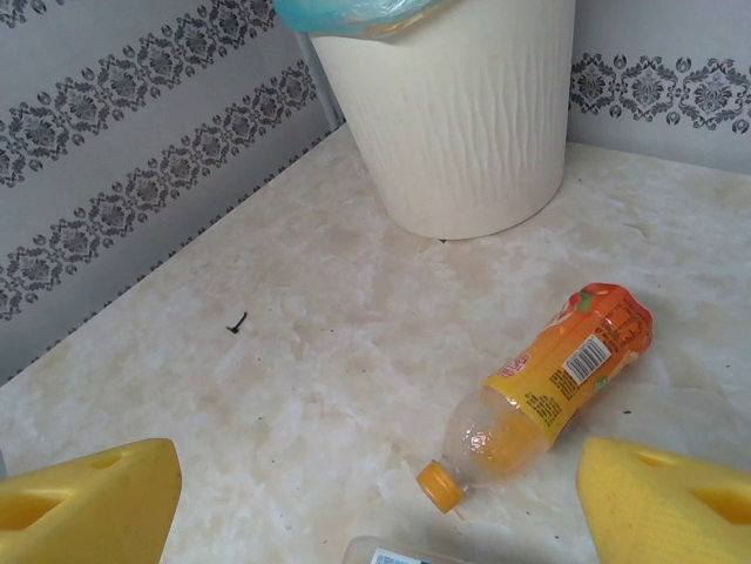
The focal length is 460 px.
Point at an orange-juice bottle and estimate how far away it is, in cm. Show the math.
Position in the image: (509, 420)
Opposite edges: (430, 496), (635, 299)
Span in the image = sqrt((635 - 430)^2 + (496 - 299)^2) = 284 px
Real span ≈ 19.9 cm
Distance from the camera = focal length * real span / span in the image = 460 * 19.9 / 284 = 32.2 cm
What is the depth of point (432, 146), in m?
0.419
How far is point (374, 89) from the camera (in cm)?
39.4
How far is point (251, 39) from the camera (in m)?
0.702
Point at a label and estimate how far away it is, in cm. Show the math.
Position in the image: (601, 331)
Opposite edges: (546, 327), (604, 385)
Span in the image = sqrt((604 - 546)^2 + (385 - 327)^2) = 82 px
Real span ≈ 5.5 cm
Distance from the camera = focal length * real span / span in the image = 460 * 5.5 / 82 = 30.9 cm
